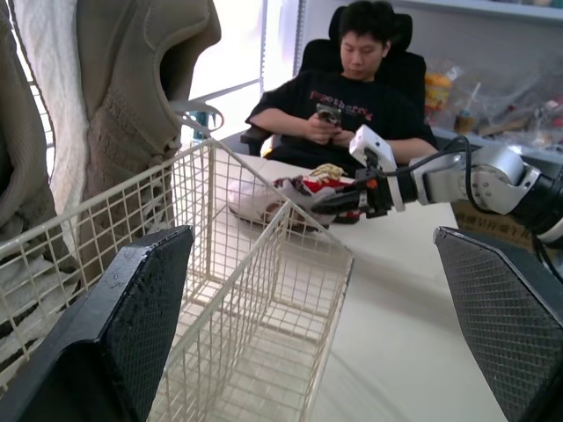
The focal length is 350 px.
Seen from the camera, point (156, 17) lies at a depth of 196 mm.
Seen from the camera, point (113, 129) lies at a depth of 210 mm.
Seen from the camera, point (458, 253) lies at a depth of 88 mm.
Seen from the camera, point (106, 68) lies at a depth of 199 mm.
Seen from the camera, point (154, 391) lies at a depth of 72 mm.
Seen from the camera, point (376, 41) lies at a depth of 1098 mm.
